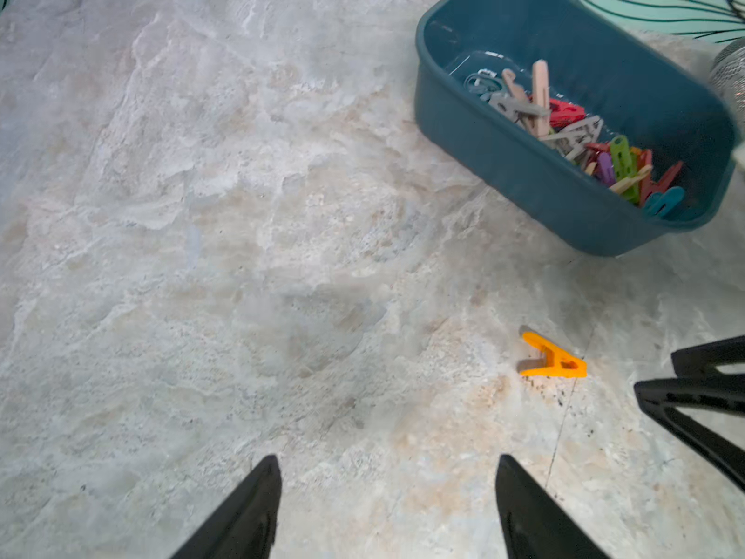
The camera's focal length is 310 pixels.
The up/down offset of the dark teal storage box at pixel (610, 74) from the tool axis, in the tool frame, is 0.119 metres up.
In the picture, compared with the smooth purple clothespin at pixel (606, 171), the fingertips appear lower.
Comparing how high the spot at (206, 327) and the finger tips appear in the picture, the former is higher.
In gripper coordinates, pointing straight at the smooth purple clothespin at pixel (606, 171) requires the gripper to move up.
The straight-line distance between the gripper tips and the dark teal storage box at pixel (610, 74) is 0.361 metres.
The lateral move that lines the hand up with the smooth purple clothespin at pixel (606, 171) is 0.183 metres right.
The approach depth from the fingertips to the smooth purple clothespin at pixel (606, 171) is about 0.211 metres.
